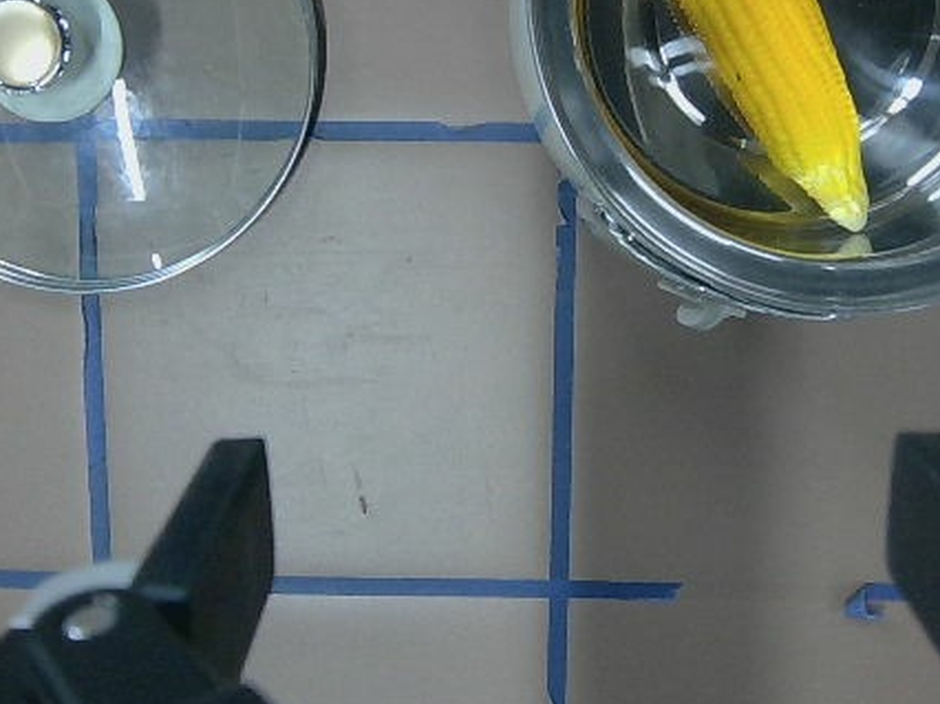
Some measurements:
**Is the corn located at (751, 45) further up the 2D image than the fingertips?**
Yes.

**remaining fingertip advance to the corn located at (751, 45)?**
273 mm.

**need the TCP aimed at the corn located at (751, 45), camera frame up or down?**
Up.

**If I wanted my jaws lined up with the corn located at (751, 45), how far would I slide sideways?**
Right by 82 mm.

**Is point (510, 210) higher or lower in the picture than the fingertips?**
Higher.

